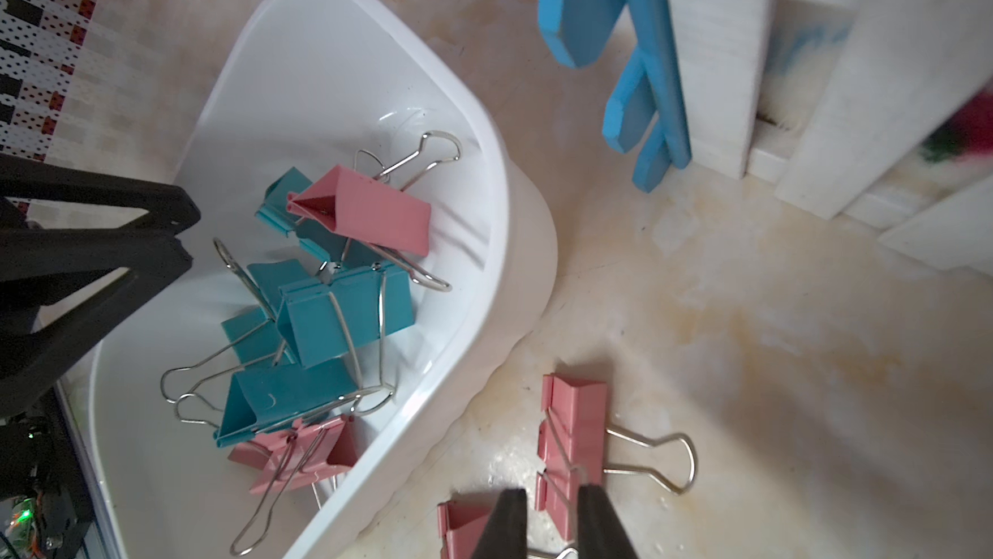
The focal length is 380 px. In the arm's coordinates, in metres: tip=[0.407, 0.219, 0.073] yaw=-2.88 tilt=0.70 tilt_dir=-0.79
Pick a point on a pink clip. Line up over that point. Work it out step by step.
Pink clip: at (574, 431)
Spot straight below the gripper: (600, 465)
Gap right in the picture: about -0.007 m
Gap up in the picture: about 0.012 m
Picture right, in the arm's axes = (cos(yaw), sin(yaw)) = (cos(-2.88), sin(-2.88)) = (-0.966, -0.259)
Picture up, in the arm's axes = (-sin(yaw), cos(yaw)) = (0.259, -0.966)
Move = gap right * picture right + gap up * picture up = -0.007 * (-0.966, -0.259) + 0.012 * (0.259, -0.966) = (0.010, -0.010) m
New position = tip + move = (0.407, 0.219) + (0.010, -0.010) = (0.417, 0.209) m
Distance to move = sqrt(0.010^2 + (-0.010)^2) = 0.014 m
Lined up already (within 0.02 m)? 0.014 < 0.02, so yes
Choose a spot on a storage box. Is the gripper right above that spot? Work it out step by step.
Storage box: at (501, 213)
Spot straight below the gripper: (600, 465)
Gap right in the picture: about -0.012 m
Gap up in the picture: about 0.072 m
Picture right, in the arm's axes = (cos(yaw), sin(yaw)) = (cos(-2.88), sin(-2.88)) = (-0.966, -0.259)
Picture up, in the arm's axes = (-sin(yaw), cos(yaw)) = (0.259, -0.966)
Move = gap right * picture right + gap up * picture up = -0.012 * (-0.966, -0.259) + 0.072 * (0.259, -0.966) = (0.030, -0.066) m
New position = tip + move = (0.407, 0.219) + (0.030, -0.066) = (0.437, 0.153) m
Distance to move = sqrt(0.030^2 + (-0.066)^2) = 0.072 m
Lined up (within 0.02 m)? 0.072 >= 0.02, so no
